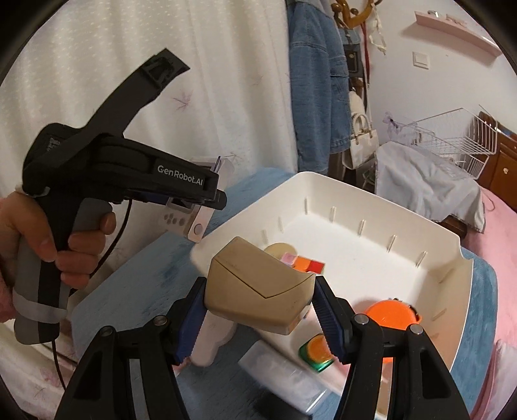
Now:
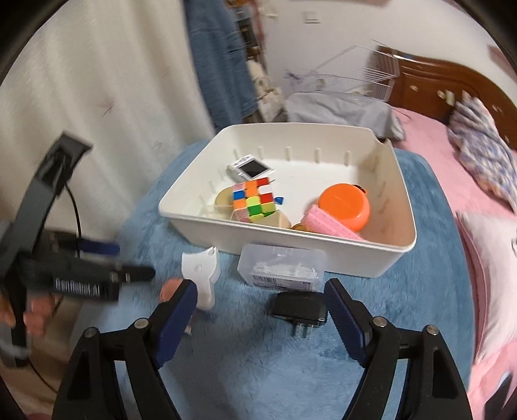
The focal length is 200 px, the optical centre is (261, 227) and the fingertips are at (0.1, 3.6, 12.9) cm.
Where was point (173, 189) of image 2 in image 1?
[222, 228]
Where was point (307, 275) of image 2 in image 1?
[299, 403]
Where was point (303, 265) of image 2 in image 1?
[302, 392]
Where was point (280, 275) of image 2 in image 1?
[275, 390]
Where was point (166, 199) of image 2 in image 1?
[209, 240]
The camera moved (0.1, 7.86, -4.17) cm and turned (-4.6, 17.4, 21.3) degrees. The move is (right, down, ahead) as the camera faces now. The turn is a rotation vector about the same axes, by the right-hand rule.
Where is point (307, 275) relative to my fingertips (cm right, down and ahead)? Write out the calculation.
Same point in image 1: (299, 403)
Lens distortion: too large to triangulate
Depth by eye ≈ 18.2 cm
Right of the camera ≈ 4.4 cm
Down from the camera ≈ 4.5 cm
From the fingertips = (right, down, depth) − fingertips = (4.4, 4.5, 18.2) − (0.1, 3.6, 12.9) = (4.3, 0.9, 5.3) cm
Between the fingers? no
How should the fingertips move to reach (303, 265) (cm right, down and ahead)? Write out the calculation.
Same point in image 1: (302, 392)
Lens distortion: too large to triangulate
Depth by eye ≈ 18.8 cm
Right of the camera ≈ 4.1 cm
Down from the camera ≈ 3.6 cm
From the fingertips = (right, down, depth) − fingertips = (4.1, 3.6, 18.8) − (0.1, 3.6, 12.9) = (4.0, 0.0, 5.9) cm
Between the fingers? no
